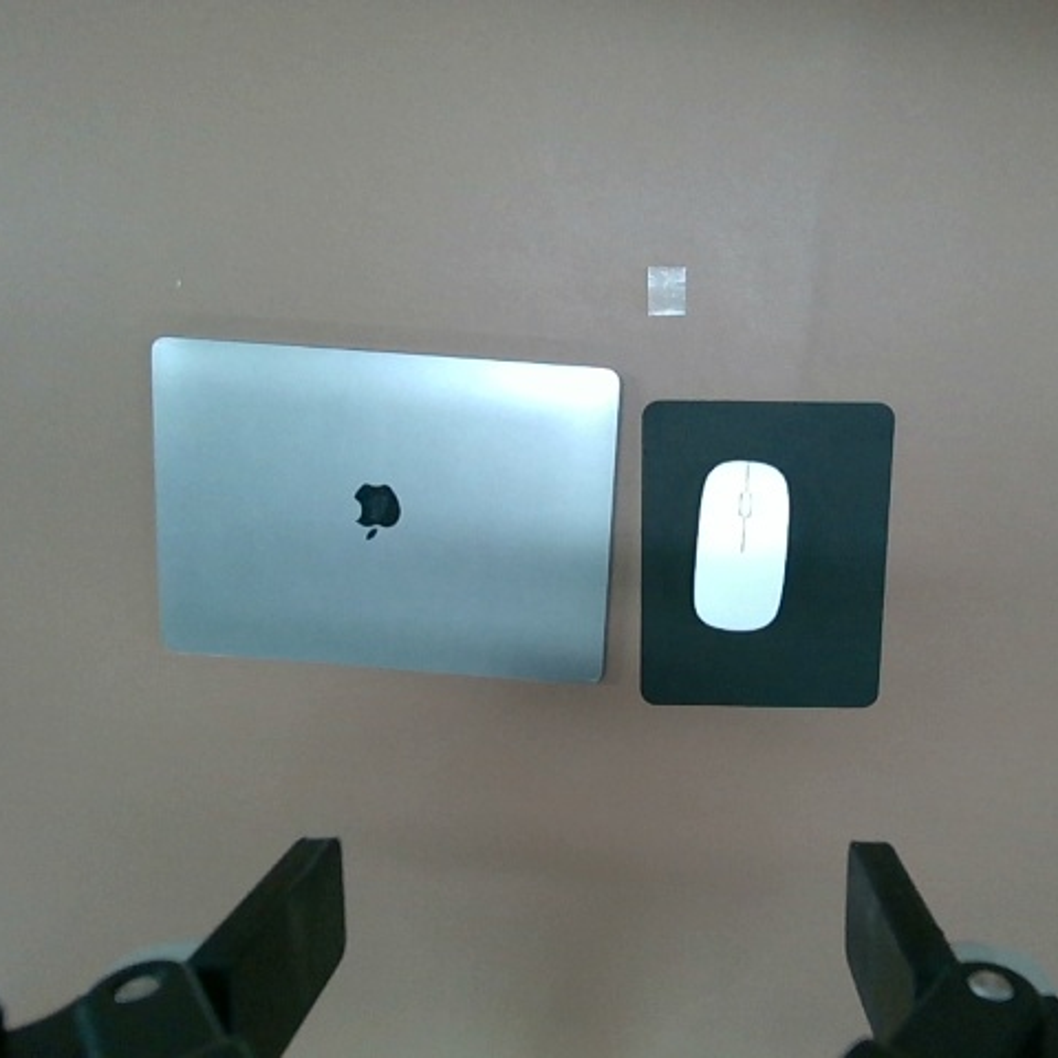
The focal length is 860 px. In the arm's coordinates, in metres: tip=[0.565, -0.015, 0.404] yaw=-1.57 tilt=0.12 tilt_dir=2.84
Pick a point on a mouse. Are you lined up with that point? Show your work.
Mouse: at (743, 516)
Spot straight below the gripper: (656, 506)
Error right in the picture ≈ 0.058 m
Error up in the picture ≈ -0.008 m
Picture right, in the arm's axes = (cos(yaw), sin(yaw)) = (cos(-1.57), sin(-1.57)) = (0.001, -1.000)
Picture up, in the arm's axes = (-sin(yaw), cos(yaw)) = (1.000, 0.001)
Move = error right * picture right + error up * picture up = 0.058 * (0.001, -1.000) + (-0.008) * (1.000, 0.001) = (-0.008, -0.058) m
New position = tip + move = (0.565, -0.015) + (-0.008, -0.058) = (0.557, -0.073) m
Length of the move = sqrt((-0.008)^2 + (-0.058)^2) = 0.059 m
Lined up (within 0.02 m)? 0.059 >= 0.02, so no
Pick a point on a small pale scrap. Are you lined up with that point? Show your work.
Small pale scrap: at (666, 276)
Spot straight below the gripper: (656, 506)
Error right in the picture ≈ 0.009 m
Error up in the picture ≈ 0.147 m
Picture right, in the arm's axes = (cos(yaw), sin(yaw)) = (cos(-1.57), sin(-1.57)) = (0.001, -1.000)
Picture up, in the arm's axes = (-sin(yaw), cos(yaw)) = (1.000, 0.001)
Move = error right * picture right + error up * picture up = 0.009 * (0.001, -1.000) + 0.147 * (1.000, 0.001) = (0.147, -0.009) m
New position = tip + move = (0.565, -0.015) + (0.147, -0.009) = (0.712, -0.024) m
Length of the move = sqrt(0.147^2 + (-0.009)^2) = 0.147 m
Lined up (within 0.02 m)? 0.147 >= 0.02, so no
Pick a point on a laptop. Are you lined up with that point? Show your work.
Laptop: at (371, 508)
Spot straight below the gripper: (656, 506)
Error right in the picture ≈ -0.188 m
Error up in the picture ≈ 0.003 m
Picture right, in the arm's axes = (cos(yaw), sin(yaw)) = (cos(-1.57), sin(-1.57)) = (0.001, -1.000)
Picture up, in the arm's axes = (-sin(yaw), cos(yaw)) = (1.000, 0.001)
Move = error right * picture right + error up * picture up = -0.188 * (0.001, -1.000) + 0.003 * (1.000, 0.001) = (0.003, 0.188) m
New position = tip + move = (0.565, -0.015) + (0.003, 0.188) = (0.568, 0.173) m
Length of the move = sqrt(0.003^2 + 0.188^2) = 0.188 m
Lined up (within 0.02 m)? 0.188 >= 0.02, so no
